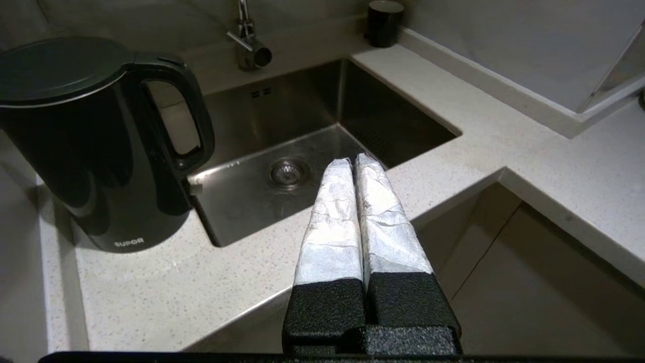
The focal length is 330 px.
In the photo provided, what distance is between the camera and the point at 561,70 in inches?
23.36

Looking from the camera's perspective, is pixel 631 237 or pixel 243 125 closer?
pixel 631 237

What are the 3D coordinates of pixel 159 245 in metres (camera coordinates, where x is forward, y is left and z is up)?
(0.437, 0.218, -0.081)

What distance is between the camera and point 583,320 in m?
0.576

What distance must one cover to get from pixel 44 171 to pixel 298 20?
2.091ft

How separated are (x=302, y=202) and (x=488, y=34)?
534mm

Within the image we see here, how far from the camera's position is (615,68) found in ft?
1.790

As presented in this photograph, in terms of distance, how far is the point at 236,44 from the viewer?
2.340 feet

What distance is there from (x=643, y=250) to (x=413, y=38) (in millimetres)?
630

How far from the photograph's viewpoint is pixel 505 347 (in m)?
0.793

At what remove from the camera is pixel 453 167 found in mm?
552

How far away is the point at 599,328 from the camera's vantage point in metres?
0.555

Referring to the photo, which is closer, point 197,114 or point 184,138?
point 197,114

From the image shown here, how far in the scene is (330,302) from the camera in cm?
7.8

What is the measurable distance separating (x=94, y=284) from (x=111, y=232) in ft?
0.222

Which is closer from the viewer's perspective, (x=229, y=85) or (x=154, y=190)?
(x=154, y=190)

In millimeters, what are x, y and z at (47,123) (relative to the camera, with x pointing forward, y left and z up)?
(279, 237, 53)

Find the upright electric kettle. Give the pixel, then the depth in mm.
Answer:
[96,141], 310 mm
